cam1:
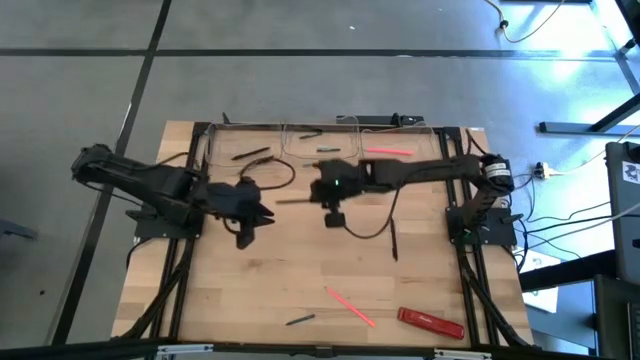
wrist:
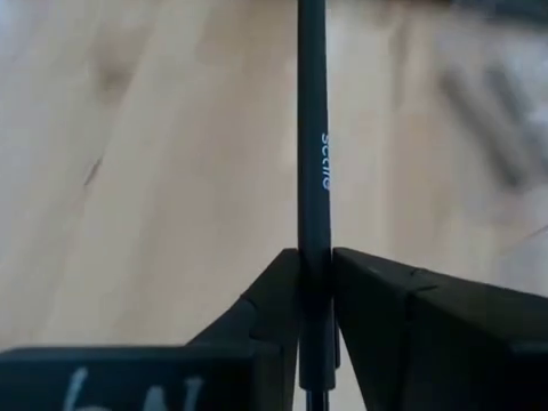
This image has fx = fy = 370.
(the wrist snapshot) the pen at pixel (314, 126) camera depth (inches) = 4.1
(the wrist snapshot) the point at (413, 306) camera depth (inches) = 2.5
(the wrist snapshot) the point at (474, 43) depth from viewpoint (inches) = 16.0
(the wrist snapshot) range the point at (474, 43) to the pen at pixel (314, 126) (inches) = 15.8
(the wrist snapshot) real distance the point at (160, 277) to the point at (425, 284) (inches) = 9.1
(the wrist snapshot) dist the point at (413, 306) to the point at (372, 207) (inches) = 10.1
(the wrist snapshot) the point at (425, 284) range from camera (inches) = 2.7
